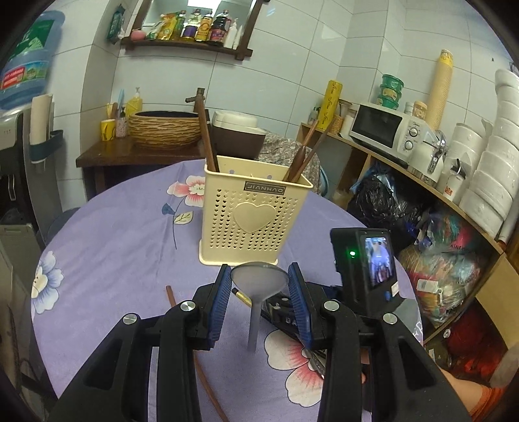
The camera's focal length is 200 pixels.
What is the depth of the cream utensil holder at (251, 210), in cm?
27.7
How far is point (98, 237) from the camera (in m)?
0.27
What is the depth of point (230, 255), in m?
0.30
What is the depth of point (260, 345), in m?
0.21
